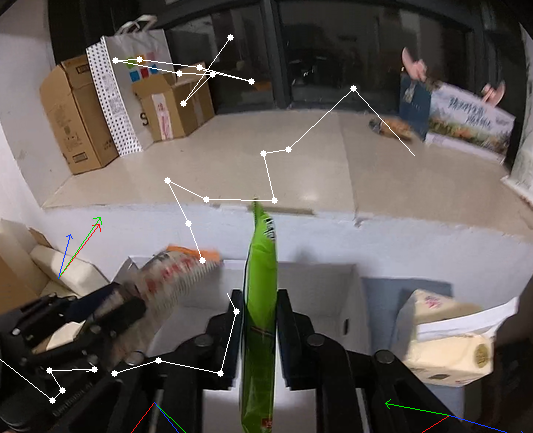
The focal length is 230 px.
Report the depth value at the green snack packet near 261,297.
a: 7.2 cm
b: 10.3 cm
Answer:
b: 10.3 cm
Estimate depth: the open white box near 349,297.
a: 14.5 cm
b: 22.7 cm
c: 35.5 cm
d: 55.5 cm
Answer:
b: 22.7 cm
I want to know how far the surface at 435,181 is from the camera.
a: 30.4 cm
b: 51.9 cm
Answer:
a: 30.4 cm
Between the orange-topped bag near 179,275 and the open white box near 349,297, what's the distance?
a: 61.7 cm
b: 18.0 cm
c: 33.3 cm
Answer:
b: 18.0 cm
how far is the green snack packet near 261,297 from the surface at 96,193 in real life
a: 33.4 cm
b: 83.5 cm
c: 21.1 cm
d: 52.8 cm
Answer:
d: 52.8 cm
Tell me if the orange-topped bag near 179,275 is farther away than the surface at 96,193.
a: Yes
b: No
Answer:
b: No
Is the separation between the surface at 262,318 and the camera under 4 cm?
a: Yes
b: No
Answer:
b: No
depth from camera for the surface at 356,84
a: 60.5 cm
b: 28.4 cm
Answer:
a: 60.5 cm
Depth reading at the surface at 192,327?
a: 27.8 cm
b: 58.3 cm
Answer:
a: 27.8 cm
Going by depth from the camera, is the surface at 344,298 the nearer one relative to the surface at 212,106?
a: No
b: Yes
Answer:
b: Yes
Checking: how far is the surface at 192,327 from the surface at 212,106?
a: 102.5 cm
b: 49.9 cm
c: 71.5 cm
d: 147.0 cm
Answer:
c: 71.5 cm
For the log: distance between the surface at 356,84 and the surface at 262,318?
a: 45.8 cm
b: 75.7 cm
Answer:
b: 75.7 cm
